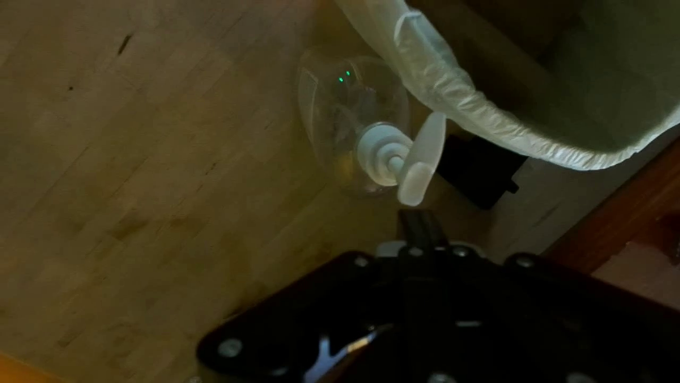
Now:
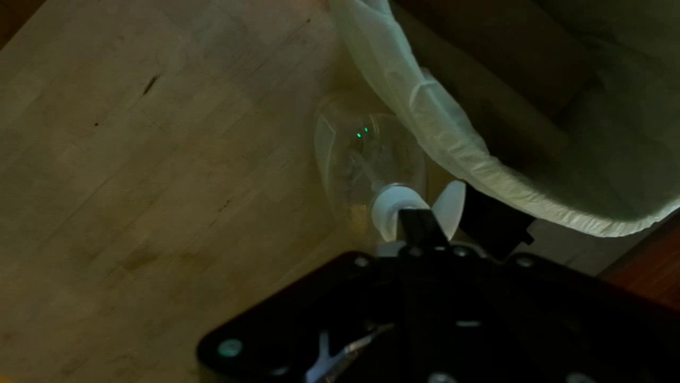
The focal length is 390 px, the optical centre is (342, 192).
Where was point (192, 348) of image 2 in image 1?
[188, 312]
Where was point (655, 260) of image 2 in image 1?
[634, 198]
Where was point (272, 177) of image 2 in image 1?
[258, 137]
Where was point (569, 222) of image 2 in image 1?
[553, 156]
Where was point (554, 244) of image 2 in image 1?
[537, 193]
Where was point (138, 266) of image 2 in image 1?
[127, 234]
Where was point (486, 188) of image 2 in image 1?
[471, 124]
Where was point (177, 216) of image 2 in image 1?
[163, 181]
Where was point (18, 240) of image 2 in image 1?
[0, 213]
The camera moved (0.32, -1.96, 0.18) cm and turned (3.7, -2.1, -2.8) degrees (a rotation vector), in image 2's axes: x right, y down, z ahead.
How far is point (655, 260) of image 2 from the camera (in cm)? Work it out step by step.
Match in image 1: (634, 198)
Lens distortion: small
With the camera's turn undone = (634, 198) rotated by (-3.7, 2.1, 2.8) degrees = (657, 239)
Parallax in y = 239 - 260 = -21 px
Pixels from centre = 239 - 192 = 47 px
Depth = (focal length * move down - pixels from centre * move ahead) / parallax = (390 * (-1.96) - 47 * 0.18) / (-21) = (-764.4 - 8.46) / (-21) = -772.86 / (-21) = 36.8 cm
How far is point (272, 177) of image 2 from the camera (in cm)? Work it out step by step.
Match in image 1: (258, 137)
Lens distortion: small
With the camera's turn undone = (258, 137) rotated by (-3.7, 2.1, 2.8) degrees = (276, 159)
Parallax in y = 159 - 177 = -18 px
Pixels from centre = 159 - 192 = -33 px
Depth = (focal length * move down - pixels from centre * move ahead) / parallax = (390 * (-1.96) - (-33) * 0.18) / (-18) = (-764.4 - (-5.94)) / (-18) = -758.46 / (-18) = 42.1 cm
